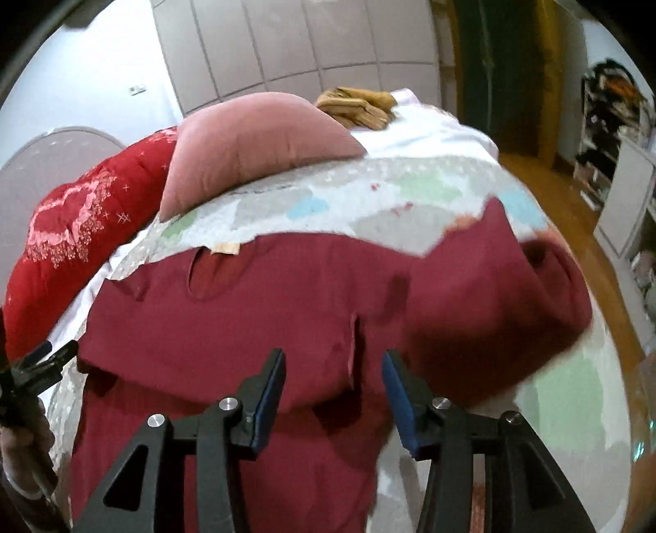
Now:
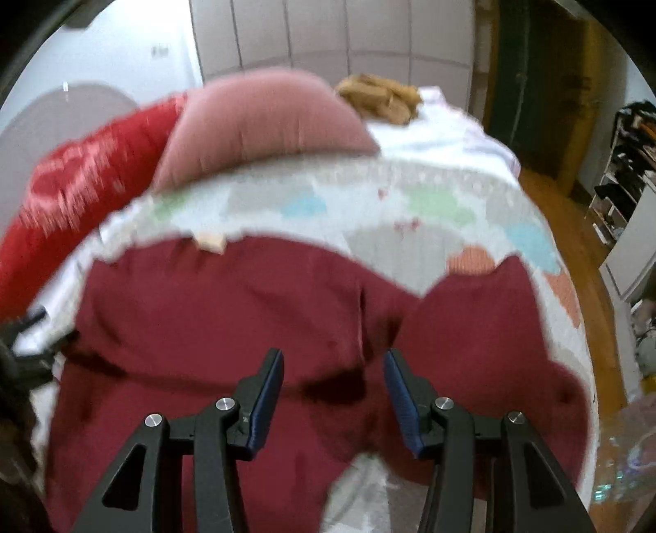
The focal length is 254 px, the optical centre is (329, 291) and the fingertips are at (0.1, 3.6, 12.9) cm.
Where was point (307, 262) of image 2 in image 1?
[320, 247]
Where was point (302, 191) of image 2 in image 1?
[302, 195]
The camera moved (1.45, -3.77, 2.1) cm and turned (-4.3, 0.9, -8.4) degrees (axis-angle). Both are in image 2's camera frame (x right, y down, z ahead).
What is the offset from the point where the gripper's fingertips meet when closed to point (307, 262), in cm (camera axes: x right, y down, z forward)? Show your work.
In image 1: (320, 247)
Lens distortion: small
Corrected for the turn = (320, 247) rotated by (4.3, -0.9, 8.4) degrees = (324, 226)
Disparity in y = 226 - 262 = -36 px
Pixels from centre = 226 - 291 = -65 px
Depth = (focal length * move down - pixels from centre * move ahead) / disparity = (254 * (-3.77) - (-65) * 2.1) / (-36) = (-957.58 - (-136.5)) / (-36) = -821.08 / (-36) = 22.8 cm
Right of the camera = (x - centre x) * depth / focal length = (307 - 329) * 22.8 / 254 = -2.0 cm
Down from the camera = (y - centre y) * depth / focal length = (262 - 291) * 22.8 / 254 = -2.6 cm
Offset = (right, down, depth) - fingertips = (-2.0, -2.6, 22.8) - (0.1, 3.6, 12.9) = (-2.1, -6.2, 9.9) cm
Between the fingers? no
